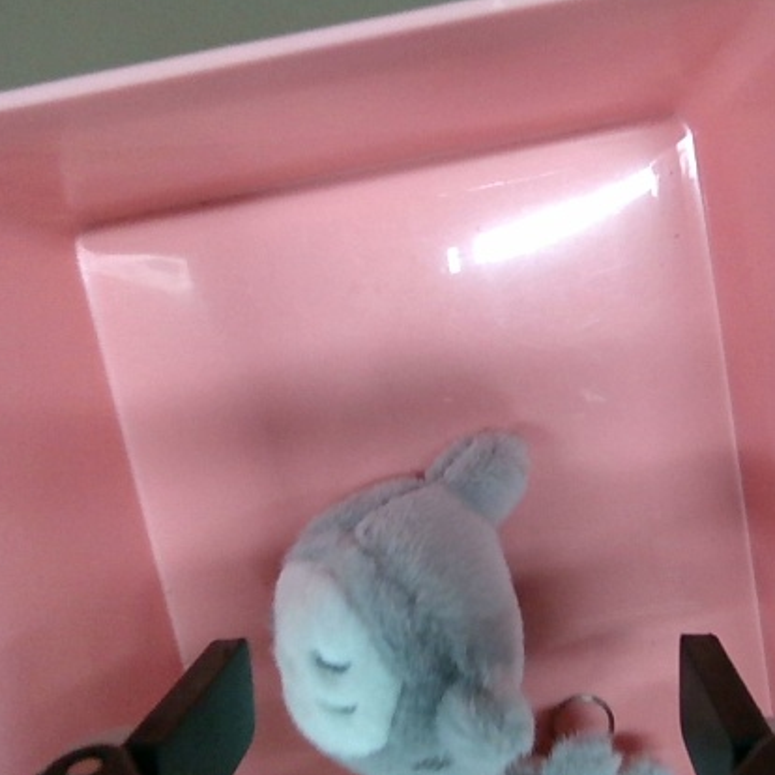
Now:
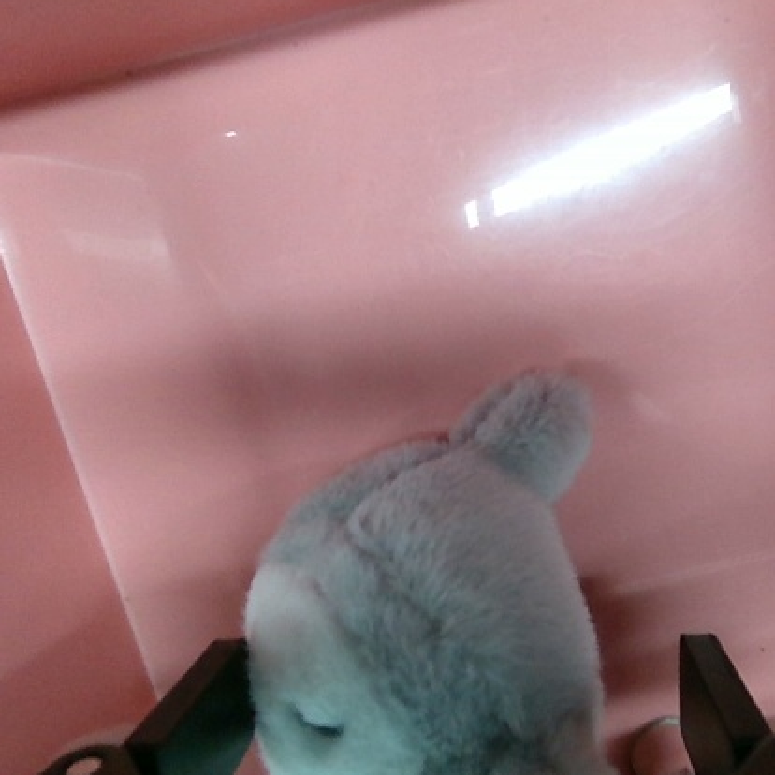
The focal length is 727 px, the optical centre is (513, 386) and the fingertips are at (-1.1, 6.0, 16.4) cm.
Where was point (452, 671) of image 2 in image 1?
[422, 626]
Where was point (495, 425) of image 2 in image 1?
[458, 469]
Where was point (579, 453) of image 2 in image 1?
[517, 490]
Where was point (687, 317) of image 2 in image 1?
[598, 391]
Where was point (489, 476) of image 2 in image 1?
[452, 504]
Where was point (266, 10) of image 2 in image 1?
[308, 169]
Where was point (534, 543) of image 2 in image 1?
[481, 550]
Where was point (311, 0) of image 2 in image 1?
[340, 164]
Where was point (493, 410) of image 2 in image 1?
[457, 458]
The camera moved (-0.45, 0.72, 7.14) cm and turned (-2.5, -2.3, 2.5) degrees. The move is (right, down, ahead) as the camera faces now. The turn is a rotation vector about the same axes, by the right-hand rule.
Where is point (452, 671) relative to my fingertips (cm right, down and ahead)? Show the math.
In image 1: (422, 626)
Lens distortion: small
Without the rotation = (422, 626) rotated by (2.5, 2.3, -2.5) degrees = (462, 593)
Shift in y = 593 − 671 = -78 px
Pixels from centre = 593 − 386 = 207 px
Depth = (focal length × move down − pixels from centre × move ahead) ÷ shift = (727 × 0.72 − 207 × 7.14) ÷ (-78) = (523.44 − 1477.98) ÷ (-78) = -954.54 ÷ (-78) = 12.2 cm
Right of the camera = (x − centre x) × depth ÷ focal length = (452 − 513) × 12.2 ÷ 727 = -1.0 cm
Down from the camera = (y − centre y) × depth ÷ focal length = (671 − 386) × 12.2 ÷ 727 = 4.8 cm
From the fingertips = (right, down, depth) − fingertips = (-1.0, 4.8, 12.2) − (-1.1, 6.0, 16.4) = (0.1, -1.2, -4.2) cm
Between the fingers? maybe
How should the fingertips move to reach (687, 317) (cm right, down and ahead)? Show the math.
In image 1: (598, 391)
Lens distortion: small
Without the rotation = (598, 391) rotated by (2.5, 2.3, -2.5) degrees = (627, 355)
Shift in x = 627 − 687 = -60 px
Pixels from centre = 627 − 513 = 114 px
Depth = (focal length × move right − pixels from centre × move ahead) ÷ shift = (727 × (-0.45) − 114 × 7.14) ÷ (-60) = (-327.15 − 813.96) ÷ (-60) = -1141.11 ÷ (-60) = 19.0 cm
Right of the camera = (x − centre x) × depth ÷ focal length = (687 − 513) × 19.0 ÷ 727 = 4.5 cm
Down from the camera = (y − centre y) × depth ÷ focal length = (317 − 386) × 19.0 ÷ 727 = -1.8 cm
From the fingertips = (right, down, depth) − fingertips = (4.5, -1.8, 19.0) − (-1.1, 6.0, 16.4) = (5.6, -7.8, 2.6) cm
Between the fingers? no
